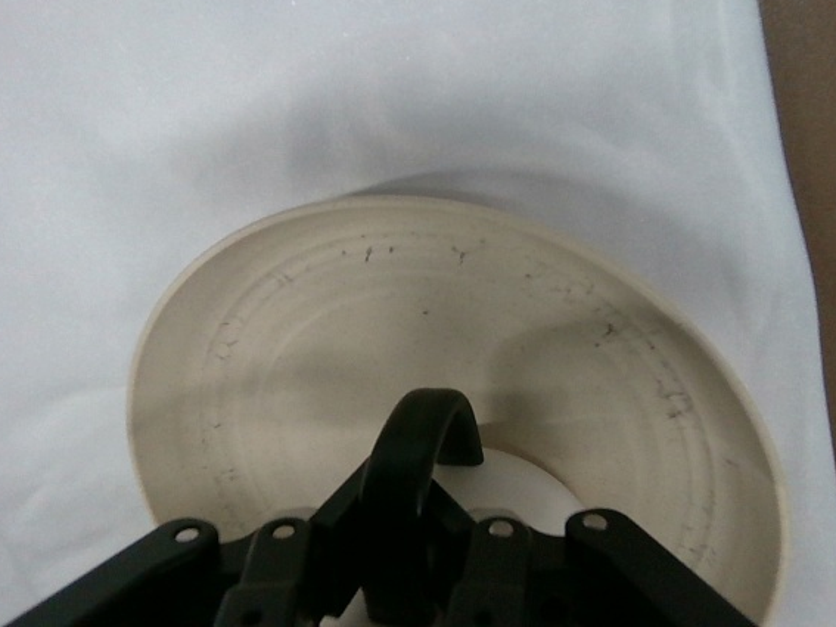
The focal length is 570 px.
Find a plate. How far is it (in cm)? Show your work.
Position in the image: (400, 306)
Edges: (146, 338), (757, 436)
Size in pixels = sqrt((757 - 146)^2 + (436 - 338)^2) = 619 px
True size ≈ 21.1 cm
Depth = focal length * true size / size in pixels = 570 * 21.1 / 619 = 19.4 cm
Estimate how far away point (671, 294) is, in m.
0.178
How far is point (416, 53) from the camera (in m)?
0.173
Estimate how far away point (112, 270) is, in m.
0.233
